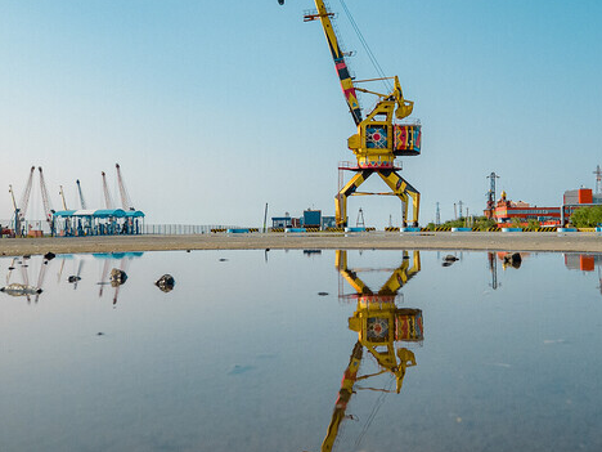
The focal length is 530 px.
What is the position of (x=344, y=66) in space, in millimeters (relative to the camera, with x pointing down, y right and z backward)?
(-17985, 5153, -60142)

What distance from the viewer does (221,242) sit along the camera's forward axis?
36.7 meters

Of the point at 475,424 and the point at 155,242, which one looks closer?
the point at 475,424

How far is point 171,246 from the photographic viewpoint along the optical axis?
105 ft

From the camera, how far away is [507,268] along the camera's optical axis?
13.2 meters

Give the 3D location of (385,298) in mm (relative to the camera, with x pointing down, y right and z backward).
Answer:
(1120, 1329, -8063)

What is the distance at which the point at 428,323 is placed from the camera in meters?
5.89

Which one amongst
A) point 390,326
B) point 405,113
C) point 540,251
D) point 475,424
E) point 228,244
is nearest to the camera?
point 475,424

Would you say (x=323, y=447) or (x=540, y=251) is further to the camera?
(x=540, y=251)

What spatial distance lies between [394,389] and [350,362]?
0.79 m

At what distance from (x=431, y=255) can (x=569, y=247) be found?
769 cm

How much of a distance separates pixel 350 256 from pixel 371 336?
48.3ft

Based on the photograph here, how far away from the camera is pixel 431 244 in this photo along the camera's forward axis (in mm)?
28753

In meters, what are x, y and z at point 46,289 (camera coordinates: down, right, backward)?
(1.22, -4.74, -11.08)

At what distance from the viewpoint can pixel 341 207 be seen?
194 feet

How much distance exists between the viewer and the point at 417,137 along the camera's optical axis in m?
56.9

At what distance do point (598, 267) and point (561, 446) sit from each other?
12.4 meters

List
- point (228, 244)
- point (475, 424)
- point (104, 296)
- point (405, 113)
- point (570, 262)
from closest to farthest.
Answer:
point (475, 424) < point (104, 296) < point (570, 262) < point (228, 244) < point (405, 113)

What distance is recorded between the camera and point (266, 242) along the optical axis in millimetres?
35398

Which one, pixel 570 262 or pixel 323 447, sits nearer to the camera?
pixel 323 447

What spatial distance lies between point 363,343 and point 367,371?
3.20 feet

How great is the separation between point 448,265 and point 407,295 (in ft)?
21.8

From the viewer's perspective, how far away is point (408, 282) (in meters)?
10.4
